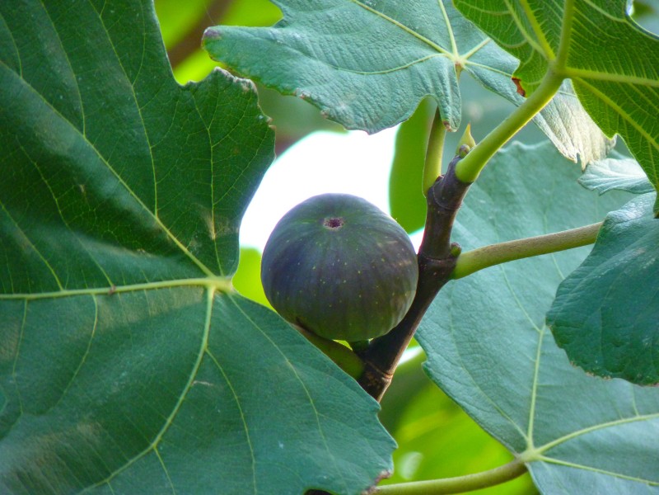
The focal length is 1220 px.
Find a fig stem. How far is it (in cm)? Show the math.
Pixel: (427, 283)
Endpoints: (373, 397), (460, 157)
Apparent span = sqrt((460 - 373)^2 + (397 - 157)^2) = 255 px
True span: about 7.9 cm
Distance = focal length * true span / apparent span = 1220 * 7.9 / 255 = 37.8 cm
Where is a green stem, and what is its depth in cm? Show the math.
Pixel: (524, 248)
Endpoints: (453, 271), (601, 225)
Apparent span = sqrt((601 - 453)^2 + (271 - 225)^2) = 155 px
True span: about 4.7 cm
Distance = focal length * true span / apparent span = 1220 * 4.7 / 155 = 37.0 cm
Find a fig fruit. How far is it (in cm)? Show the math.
Pixel: (340, 268)
Endpoints: (268, 240), (413, 296)
Apparent span = sqrt((413 - 268)^2 + (296 - 240)^2) = 155 px
True span: about 4.7 cm
Distance = focal length * true span / apparent span = 1220 * 4.7 / 155 = 37.0 cm
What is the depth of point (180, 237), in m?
0.374
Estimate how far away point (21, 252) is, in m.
0.353
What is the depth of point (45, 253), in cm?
35.6
